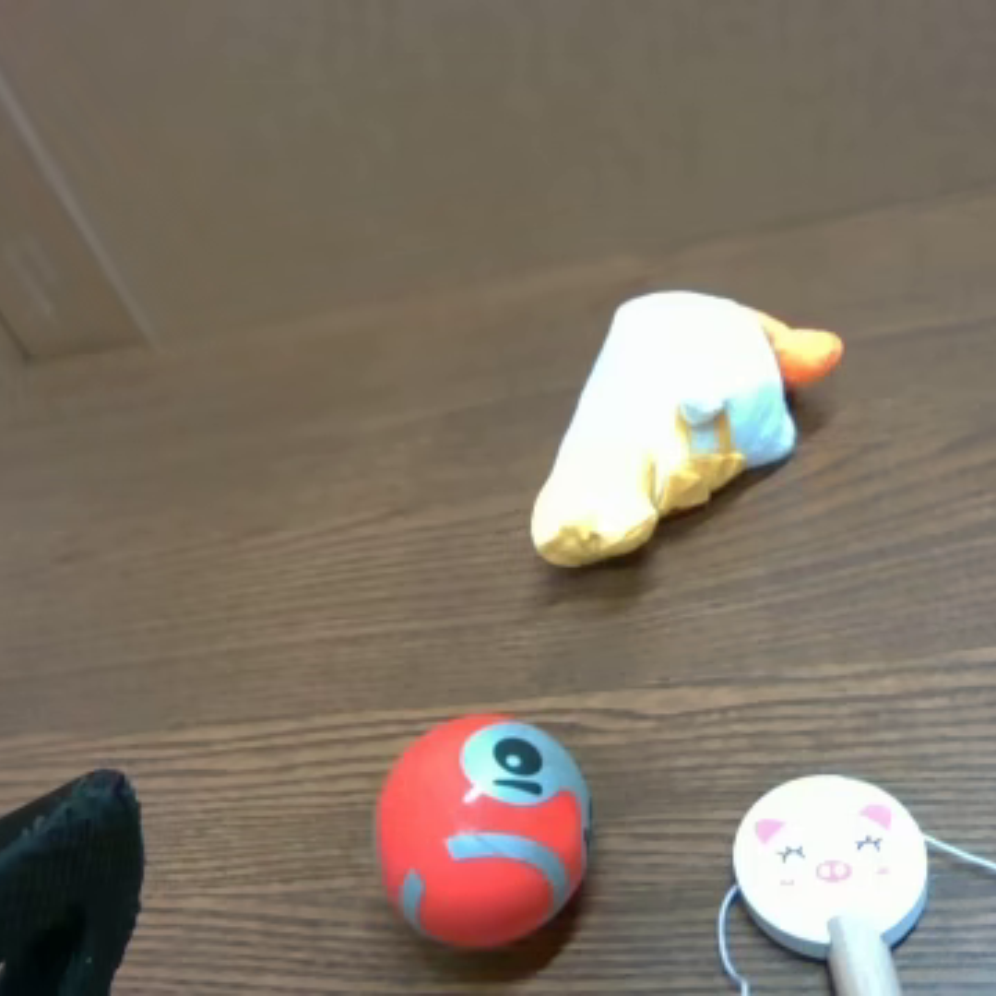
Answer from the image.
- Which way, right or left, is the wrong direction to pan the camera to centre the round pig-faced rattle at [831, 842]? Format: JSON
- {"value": "left"}
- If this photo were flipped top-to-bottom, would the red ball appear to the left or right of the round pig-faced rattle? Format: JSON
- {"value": "left"}
